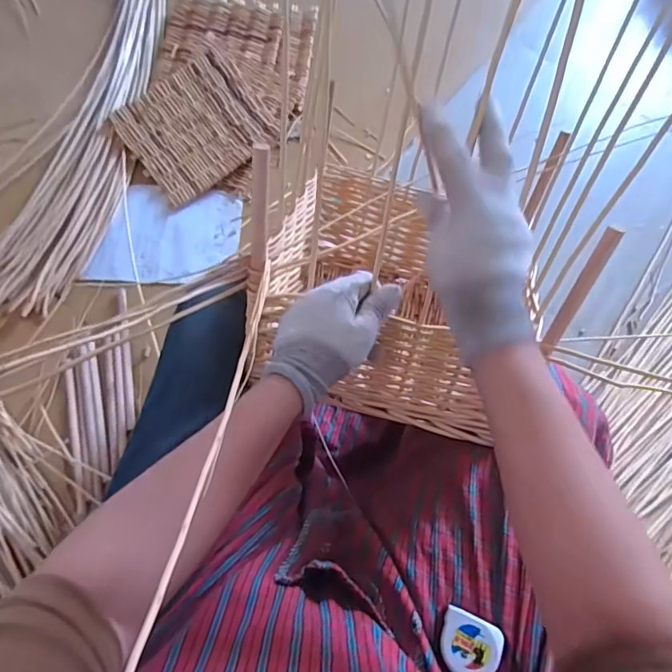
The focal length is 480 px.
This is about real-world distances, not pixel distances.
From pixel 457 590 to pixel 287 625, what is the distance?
17.2cm

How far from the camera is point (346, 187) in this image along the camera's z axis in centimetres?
67.8

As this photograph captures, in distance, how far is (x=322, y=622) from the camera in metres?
0.41

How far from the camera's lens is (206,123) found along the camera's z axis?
1010mm

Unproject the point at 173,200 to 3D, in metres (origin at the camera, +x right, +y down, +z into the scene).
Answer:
(-0.331, -0.276, 0.979)

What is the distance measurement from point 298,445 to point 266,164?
0.33 metres

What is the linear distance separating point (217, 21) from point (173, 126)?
295 millimetres

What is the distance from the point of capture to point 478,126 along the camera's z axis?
366mm

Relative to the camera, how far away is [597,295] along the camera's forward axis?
39.56 inches

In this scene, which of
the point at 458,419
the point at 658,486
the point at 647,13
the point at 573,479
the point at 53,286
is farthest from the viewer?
the point at 647,13

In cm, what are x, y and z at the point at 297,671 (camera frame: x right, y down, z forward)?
(-2.8, 24.6, 35.3)

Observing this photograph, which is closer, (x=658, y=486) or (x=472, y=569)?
(x=472, y=569)

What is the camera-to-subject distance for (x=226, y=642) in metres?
0.38

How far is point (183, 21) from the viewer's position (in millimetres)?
1082

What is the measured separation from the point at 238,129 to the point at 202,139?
0.256 ft

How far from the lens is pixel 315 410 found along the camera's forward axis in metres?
0.87

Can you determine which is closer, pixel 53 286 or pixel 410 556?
pixel 410 556

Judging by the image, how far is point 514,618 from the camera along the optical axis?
1.464 feet

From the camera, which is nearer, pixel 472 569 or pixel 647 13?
pixel 472 569

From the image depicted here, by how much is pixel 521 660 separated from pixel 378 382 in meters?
0.29

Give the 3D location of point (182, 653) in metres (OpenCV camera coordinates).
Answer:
(-0.118, 0.244, 0.371)

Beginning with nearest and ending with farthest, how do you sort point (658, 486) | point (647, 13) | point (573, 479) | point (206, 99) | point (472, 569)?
point (573, 479) → point (472, 569) → point (658, 486) → point (206, 99) → point (647, 13)

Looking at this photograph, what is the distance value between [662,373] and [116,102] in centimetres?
124.2
